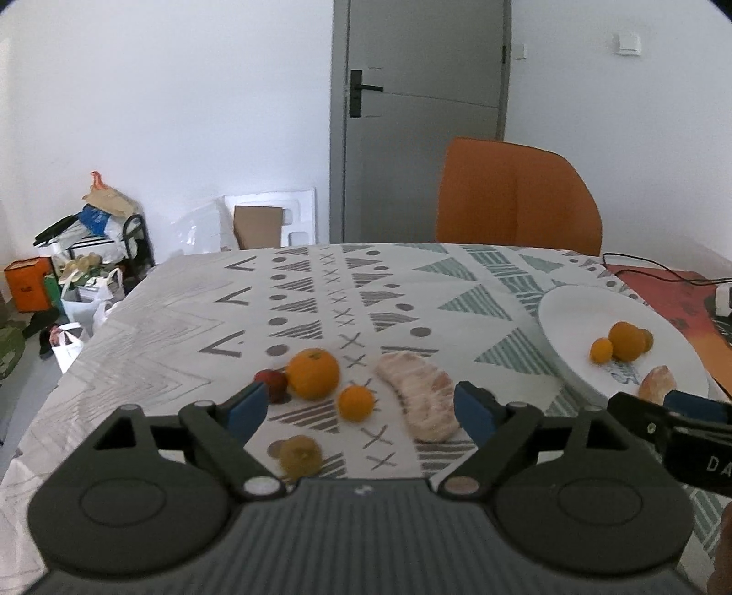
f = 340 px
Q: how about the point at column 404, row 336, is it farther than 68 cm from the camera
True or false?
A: False.
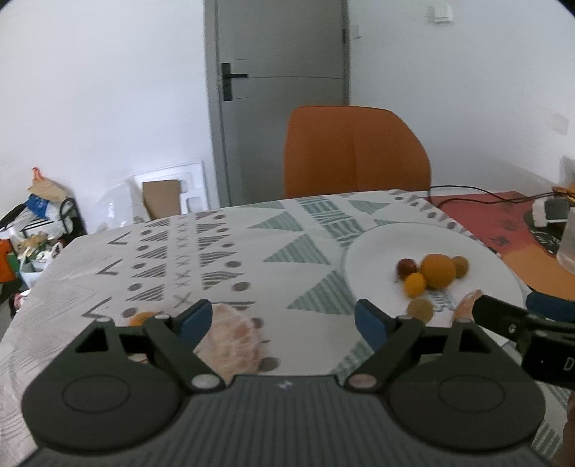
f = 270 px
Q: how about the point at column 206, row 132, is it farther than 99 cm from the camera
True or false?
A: True.
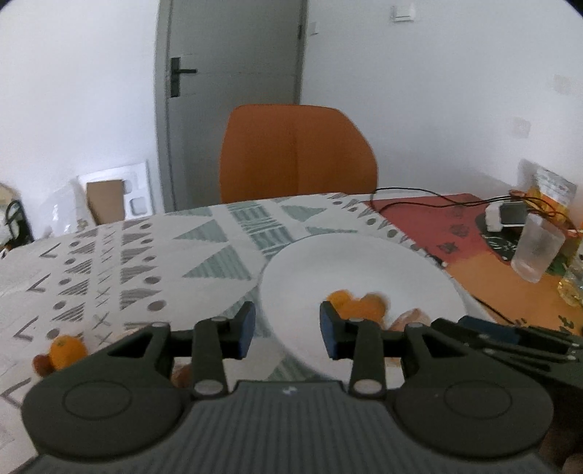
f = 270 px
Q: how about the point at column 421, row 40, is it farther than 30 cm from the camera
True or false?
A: True.
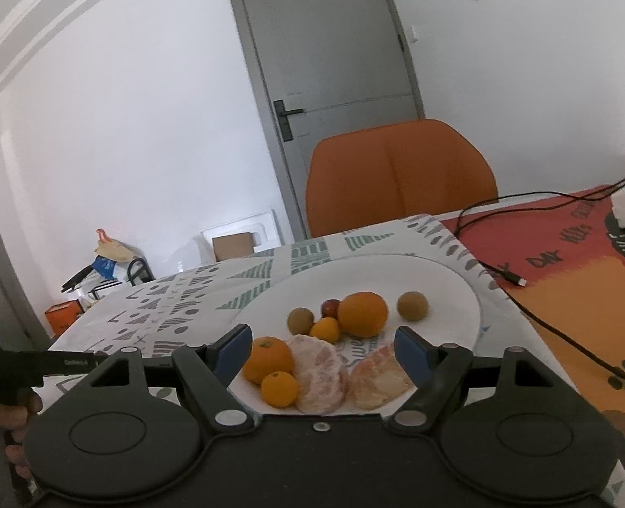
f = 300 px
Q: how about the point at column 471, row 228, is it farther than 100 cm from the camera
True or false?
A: False.
